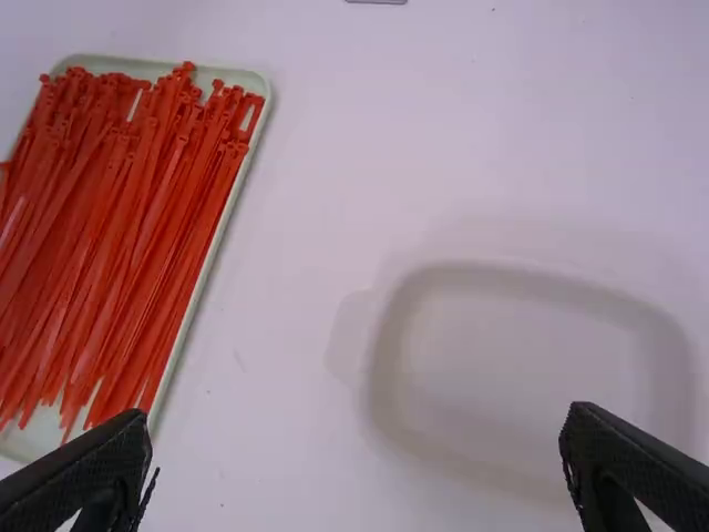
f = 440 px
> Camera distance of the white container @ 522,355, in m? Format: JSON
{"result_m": 0.295}
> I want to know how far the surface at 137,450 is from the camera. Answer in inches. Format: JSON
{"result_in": 3.5}
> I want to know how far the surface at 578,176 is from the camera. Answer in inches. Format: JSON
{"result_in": 12.8}
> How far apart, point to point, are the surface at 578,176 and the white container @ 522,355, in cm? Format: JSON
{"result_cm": 14.2}
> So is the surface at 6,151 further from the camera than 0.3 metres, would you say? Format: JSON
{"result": true}
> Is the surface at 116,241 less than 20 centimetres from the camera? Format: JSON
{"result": false}
